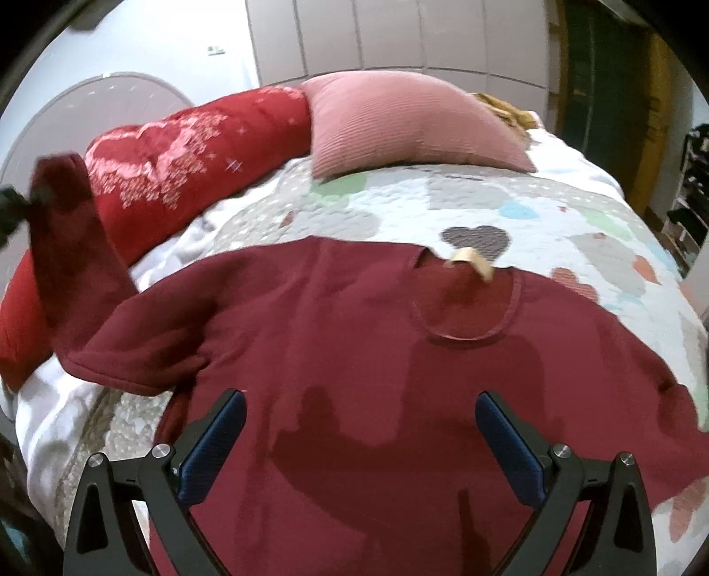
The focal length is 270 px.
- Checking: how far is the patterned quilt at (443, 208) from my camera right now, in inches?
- 12 inches
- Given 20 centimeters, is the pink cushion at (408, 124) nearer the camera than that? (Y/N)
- N
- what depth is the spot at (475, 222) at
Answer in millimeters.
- 285 millimeters
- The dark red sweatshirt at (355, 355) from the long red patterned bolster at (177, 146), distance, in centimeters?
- 45 centimeters
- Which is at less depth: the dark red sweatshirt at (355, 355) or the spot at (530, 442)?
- The spot at (530, 442)
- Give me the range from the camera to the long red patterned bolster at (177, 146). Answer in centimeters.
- 32 centimeters
